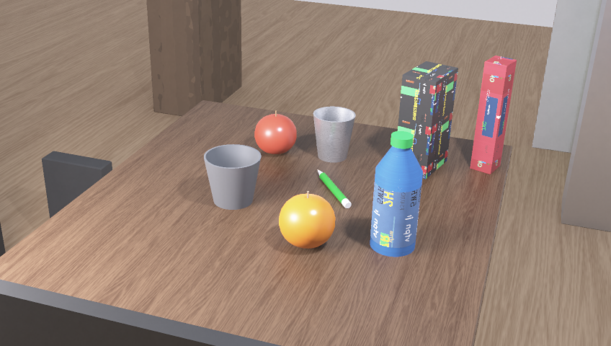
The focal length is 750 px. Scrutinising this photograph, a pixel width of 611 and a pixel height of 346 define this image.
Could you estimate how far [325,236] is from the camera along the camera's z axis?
1.05m

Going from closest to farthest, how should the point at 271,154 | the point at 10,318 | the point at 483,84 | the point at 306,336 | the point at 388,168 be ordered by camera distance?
the point at 10,318 → the point at 306,336 → the point at 388,168 → the point at 483,84 → the point at 271,154

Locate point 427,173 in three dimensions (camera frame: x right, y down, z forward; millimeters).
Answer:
(209, 1, 1291)

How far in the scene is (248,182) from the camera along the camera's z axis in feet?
3.80

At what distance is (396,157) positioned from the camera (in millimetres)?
1018

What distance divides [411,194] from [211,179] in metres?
0.32

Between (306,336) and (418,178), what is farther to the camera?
(418,178)

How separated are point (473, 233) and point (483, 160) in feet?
0.72

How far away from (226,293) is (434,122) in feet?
1.60

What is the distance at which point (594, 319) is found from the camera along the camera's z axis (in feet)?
7.63

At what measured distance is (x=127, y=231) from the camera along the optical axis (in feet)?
3.64

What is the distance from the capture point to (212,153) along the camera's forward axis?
119.1cm

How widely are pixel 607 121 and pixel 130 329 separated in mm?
2324

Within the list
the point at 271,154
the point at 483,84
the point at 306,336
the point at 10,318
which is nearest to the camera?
the point at 10,318

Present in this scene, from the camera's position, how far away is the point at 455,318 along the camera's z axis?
0.94 meters

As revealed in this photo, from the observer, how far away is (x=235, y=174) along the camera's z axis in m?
1.14

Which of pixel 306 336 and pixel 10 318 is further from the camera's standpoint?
pixel 306 336

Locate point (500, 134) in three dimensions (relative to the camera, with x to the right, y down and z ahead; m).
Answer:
(0.336, -0.066, 1.298)

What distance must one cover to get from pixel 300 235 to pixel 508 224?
1.96 m

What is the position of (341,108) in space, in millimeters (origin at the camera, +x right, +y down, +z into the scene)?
(64, -116, 1357)

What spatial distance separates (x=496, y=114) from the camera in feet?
4.16

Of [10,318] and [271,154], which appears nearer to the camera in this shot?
[10,318]

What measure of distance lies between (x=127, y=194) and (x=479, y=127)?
1.977ft
